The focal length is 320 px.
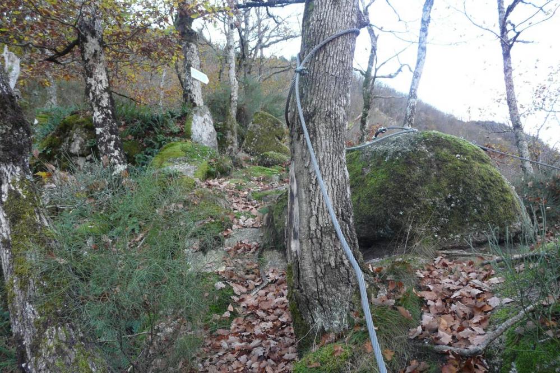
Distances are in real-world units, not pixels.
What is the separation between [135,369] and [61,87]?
850 inches

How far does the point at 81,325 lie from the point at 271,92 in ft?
54.6

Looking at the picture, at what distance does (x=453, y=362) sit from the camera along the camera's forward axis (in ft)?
7.52

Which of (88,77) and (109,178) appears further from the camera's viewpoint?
(88,77)

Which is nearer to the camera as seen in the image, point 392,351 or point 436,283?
point 392,351

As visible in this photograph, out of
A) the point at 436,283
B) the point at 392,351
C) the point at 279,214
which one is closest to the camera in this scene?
the point at 392,351

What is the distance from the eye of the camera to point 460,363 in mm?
2291

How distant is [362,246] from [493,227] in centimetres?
173

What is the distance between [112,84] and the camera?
12211 mm

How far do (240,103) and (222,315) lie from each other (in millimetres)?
11324

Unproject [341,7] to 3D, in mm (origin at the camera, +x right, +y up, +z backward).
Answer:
(591, 1717, -3109)

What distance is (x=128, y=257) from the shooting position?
2967 mm

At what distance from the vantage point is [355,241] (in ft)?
10.2

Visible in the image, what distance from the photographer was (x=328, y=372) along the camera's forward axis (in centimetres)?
245

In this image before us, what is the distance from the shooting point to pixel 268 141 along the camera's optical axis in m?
11.5

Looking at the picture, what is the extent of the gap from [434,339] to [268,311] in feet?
6.90

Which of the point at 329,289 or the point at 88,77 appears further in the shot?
the point at 88,77

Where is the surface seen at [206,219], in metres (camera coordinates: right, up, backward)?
(-1.19, -0.53, -5.21)

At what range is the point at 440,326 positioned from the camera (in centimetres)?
263

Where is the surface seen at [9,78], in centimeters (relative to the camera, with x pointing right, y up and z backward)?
(-287, 115, -344)

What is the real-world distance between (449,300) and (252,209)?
4.03 meters

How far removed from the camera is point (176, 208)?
13.4 ft

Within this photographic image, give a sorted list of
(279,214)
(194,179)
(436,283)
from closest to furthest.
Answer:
(436,283), (279,214), (194,179)
